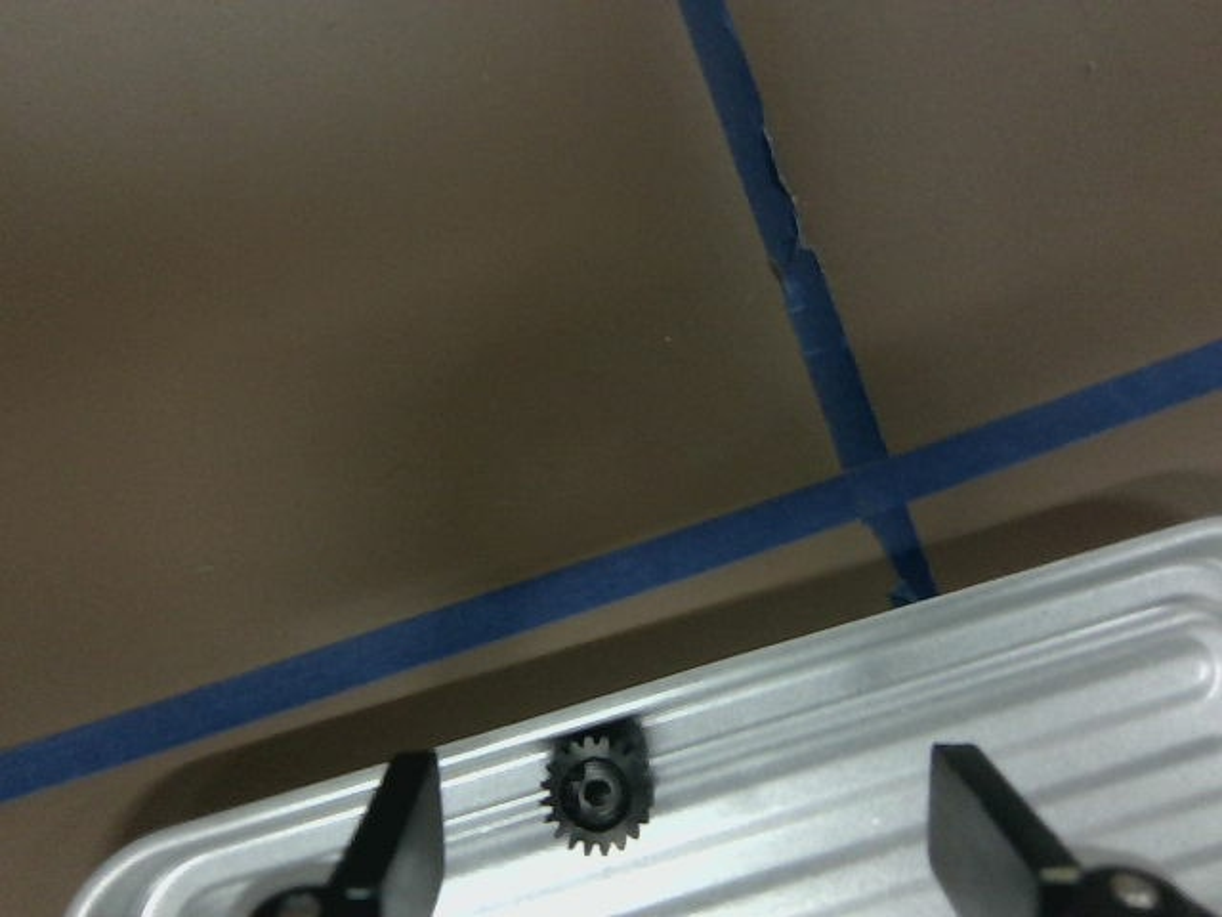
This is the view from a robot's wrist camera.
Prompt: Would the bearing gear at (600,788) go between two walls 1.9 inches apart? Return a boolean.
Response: True

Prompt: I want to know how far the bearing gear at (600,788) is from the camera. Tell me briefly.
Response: It's roughly 6.7 inches from the lens.

